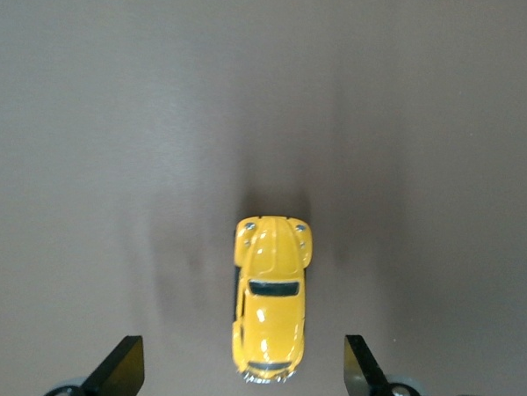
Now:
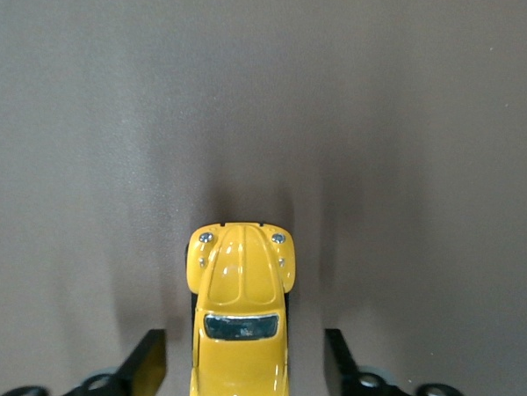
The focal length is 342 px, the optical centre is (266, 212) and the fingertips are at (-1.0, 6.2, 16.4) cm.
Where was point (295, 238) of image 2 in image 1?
[311, 225]
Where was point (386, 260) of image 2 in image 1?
[379, 244]
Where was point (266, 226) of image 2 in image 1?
[291, 219]
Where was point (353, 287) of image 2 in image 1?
[353, 263]
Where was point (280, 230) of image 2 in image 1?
[302, 222]
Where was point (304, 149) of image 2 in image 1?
[317, 155]
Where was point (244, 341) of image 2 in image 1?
[275, 298]
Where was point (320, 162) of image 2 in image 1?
[328, 163]
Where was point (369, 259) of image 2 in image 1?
[366, 242]
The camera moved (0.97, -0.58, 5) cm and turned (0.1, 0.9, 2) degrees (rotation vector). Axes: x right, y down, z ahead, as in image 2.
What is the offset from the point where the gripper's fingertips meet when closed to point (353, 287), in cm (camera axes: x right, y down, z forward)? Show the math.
In image 1: (353, 263)
Lens distortion: small
Without the rotation = (353, 263) rotated by (-0.1, -0.9, -2) degrees = (349, 260)
Parallax in y = 260 - 287 = -27 px
Pixels from centre = 260 - 212 = 48 px
Depth = (focal length × move down - pixels from centre × move ahead) / parallax = (342 × (-0.58) - 48 × 5) / (-27) = (-198.36 - 240) / (-27) = -438.36 / (-27) = 16.2 cm
Right of the camera = (x - centre x) × depth / focal length = (353 - 266) × 16.2 / 342 = 4.1 cm
Down from the camera = (y - centre y) × depth / focal length = (287 - 212) × 16.2 / 342 = 3.6 cm
Offset = (right, down, depth) - fingertips = (4.1, 3.6, 16.2) - (-1.0, 6.2, 16.4) = (5.1, -2.6, -0.2) cm
Between the fingers? no
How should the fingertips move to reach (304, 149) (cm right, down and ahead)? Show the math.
In image 1: (317, 155)
Lens distortion: small
Without the rotation = (317, 155) rotated by (-0.1, -0.9, -2) degrees = (310, 154)
Parallax in x = 310 - 304 = 6 px, too small to triangulate
Estimated depth ≈ 15.9 cm
Right of the camera = (x - centre x) × depth / focal length = (304 - 266) × 15.9 / 342 = 1.8 cm
Down from the camera = (y - centre y) × depth / focal length = (149 - 212) × 15.9 / 342 = -2.9 cm
Offset = (right, down, depth) - fingertips = (1.8, -2.9, 15.9) - (-1.0, 6.2, 16.4) = (2.8, -9.1, -0.5) cm
Between the fingers? no
